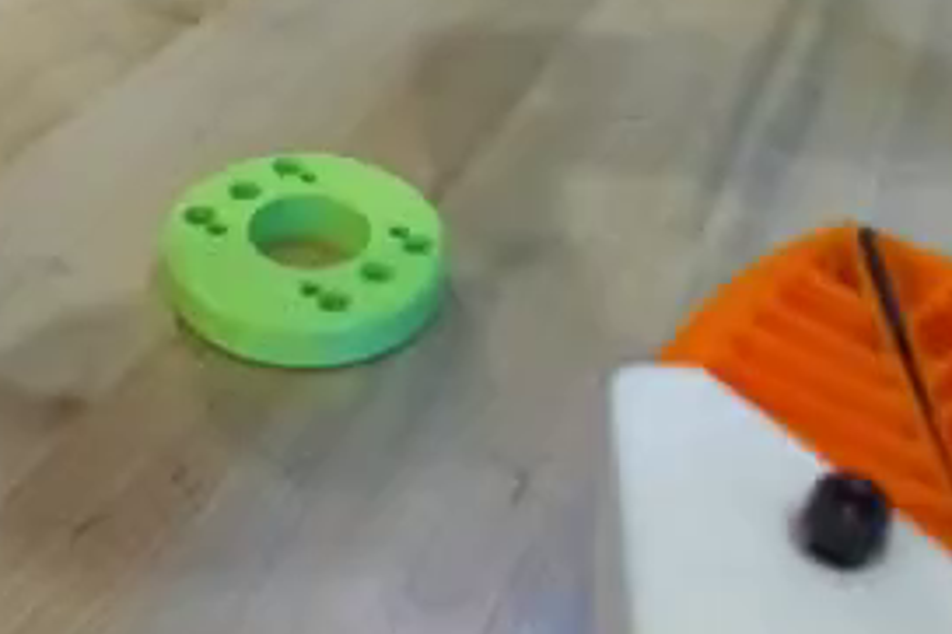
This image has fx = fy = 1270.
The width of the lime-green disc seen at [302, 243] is 0.085 m.
